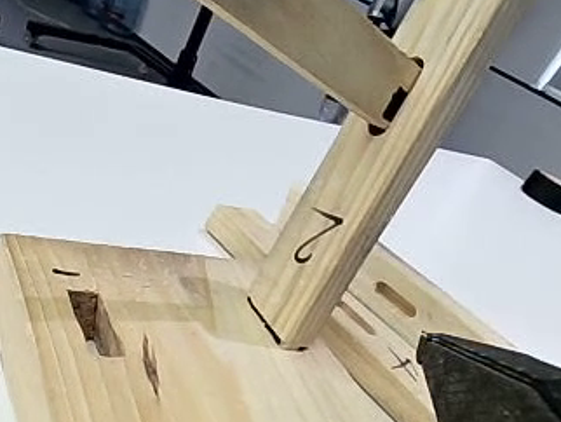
**Let me know the depth of the upright leg seen at (431, 108).**
8.4 in

**How far is the surface at (533, 396) from me, looking through this camera?**
2.7 in

**What's the camera depth reading for the surface at (370, 82)?**
8.3 in

**Q: distance between the upright leg seen at (431, 108) and the surface at (370, 82)?**
1.0 in

**how far away is the surface at (284, 265) from the camera in this shot**
9.4 in

**How far off is the surface at (166, 217) from whoever took this picture?**
13.3 in

